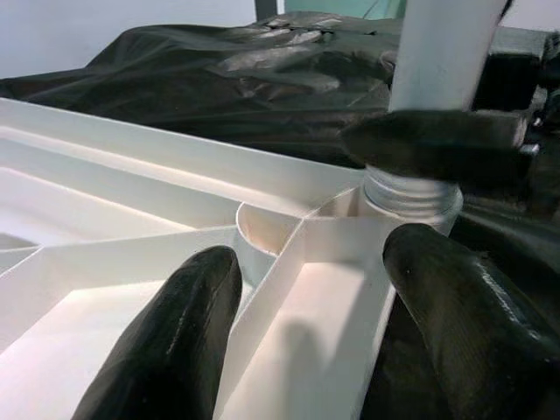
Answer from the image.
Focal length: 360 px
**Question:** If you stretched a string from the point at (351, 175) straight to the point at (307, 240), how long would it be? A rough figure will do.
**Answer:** 5 centimeters

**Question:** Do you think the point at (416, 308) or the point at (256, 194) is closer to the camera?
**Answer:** The point at (416, 308)

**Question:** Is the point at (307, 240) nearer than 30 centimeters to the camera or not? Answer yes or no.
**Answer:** Yes

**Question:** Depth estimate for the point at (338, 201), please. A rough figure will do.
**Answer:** 20 centimeters

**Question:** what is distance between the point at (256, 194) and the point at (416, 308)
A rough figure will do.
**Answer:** 15 centimeters

